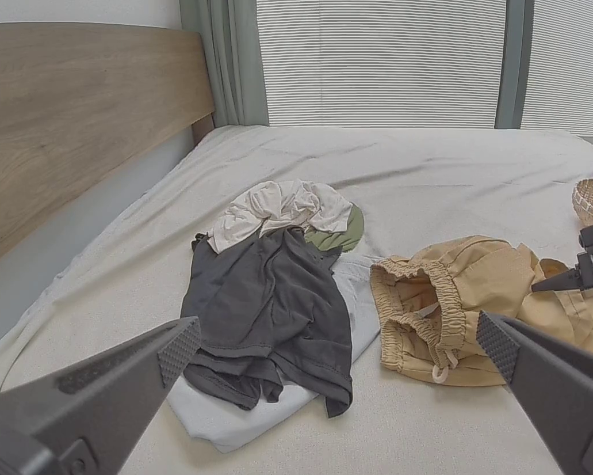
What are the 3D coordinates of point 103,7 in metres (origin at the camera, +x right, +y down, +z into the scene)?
(-0.593, -0.625, 0.628)

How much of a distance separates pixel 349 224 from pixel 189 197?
438 millimetres

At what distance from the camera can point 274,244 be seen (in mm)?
554

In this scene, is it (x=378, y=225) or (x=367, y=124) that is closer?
(x=378, y=225)

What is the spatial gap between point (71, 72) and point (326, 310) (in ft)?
2.397

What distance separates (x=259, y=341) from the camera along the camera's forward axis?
1.205 ft

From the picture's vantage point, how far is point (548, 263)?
0.401m

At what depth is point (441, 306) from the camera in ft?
1.096

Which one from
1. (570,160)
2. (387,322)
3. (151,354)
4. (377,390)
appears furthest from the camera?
(570,160)

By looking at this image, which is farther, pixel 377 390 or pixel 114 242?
pixel 114 242

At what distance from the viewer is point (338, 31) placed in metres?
1.217

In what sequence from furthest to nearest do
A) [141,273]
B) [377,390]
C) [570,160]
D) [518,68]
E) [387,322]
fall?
[518,68]
[570,160]
[141,273]
[387,322]
[377,390]

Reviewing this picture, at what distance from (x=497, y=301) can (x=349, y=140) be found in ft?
3.180

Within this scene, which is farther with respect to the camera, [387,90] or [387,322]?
[387,90]

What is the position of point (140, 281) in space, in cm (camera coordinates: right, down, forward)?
(-28.1, 8.8, 52.4)

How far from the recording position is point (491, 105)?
4.413 ft

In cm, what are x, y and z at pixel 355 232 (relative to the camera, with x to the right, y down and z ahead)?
(12.3, -0.8, 62.4)

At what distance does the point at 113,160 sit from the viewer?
2.347ft

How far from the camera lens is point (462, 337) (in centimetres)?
31.9

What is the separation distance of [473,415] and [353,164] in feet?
2.535

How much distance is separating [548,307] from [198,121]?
143.3cm

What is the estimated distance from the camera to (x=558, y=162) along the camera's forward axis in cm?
86.4

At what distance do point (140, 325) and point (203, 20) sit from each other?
1290 mm
